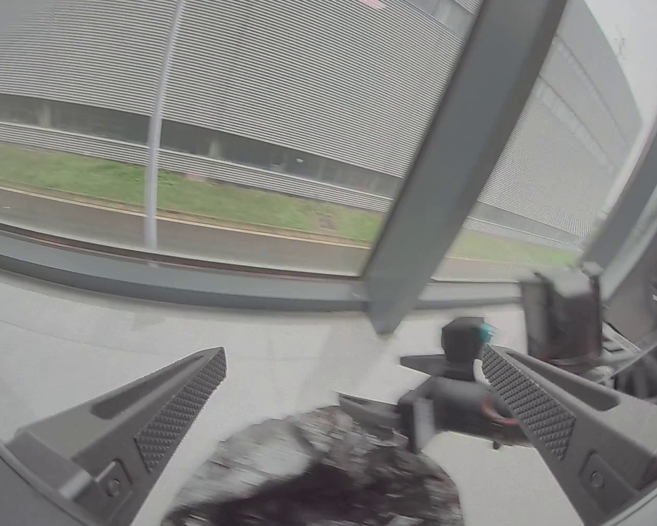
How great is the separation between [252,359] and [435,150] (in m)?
0.544

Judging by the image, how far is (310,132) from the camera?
19.10 inches

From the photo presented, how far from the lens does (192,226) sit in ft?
1.787

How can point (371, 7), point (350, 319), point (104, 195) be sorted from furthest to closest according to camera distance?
point (350, 319) → point (104, 195) → point (371, 7)

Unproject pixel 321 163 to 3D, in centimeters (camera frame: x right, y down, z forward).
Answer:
(-1.7, -19.9, 53.0)

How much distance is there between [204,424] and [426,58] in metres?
0.765

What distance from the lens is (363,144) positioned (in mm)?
524

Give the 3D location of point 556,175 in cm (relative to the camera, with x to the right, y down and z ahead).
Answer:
(78.5, -27.4, 72.6)

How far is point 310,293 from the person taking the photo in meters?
0.638

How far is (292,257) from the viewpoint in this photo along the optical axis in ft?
2.147

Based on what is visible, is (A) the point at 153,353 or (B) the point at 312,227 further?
(B) the point at 312,227

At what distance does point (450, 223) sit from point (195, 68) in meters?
0.535

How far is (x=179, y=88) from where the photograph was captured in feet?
1.242

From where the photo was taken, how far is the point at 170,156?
1.470ft

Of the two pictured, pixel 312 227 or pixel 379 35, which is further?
pixel 312 227

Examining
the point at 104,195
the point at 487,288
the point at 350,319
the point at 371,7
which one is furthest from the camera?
the point at 487,288

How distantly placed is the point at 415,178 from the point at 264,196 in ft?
1.066

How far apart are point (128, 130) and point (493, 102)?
651 millimetres

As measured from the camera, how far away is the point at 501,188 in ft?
2.271

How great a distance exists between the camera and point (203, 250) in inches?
22.96

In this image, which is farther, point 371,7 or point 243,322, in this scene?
point 243,322

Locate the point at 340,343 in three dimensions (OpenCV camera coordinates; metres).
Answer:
(0.024, 0.181, 0.611)

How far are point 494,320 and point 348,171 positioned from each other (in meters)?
0.810
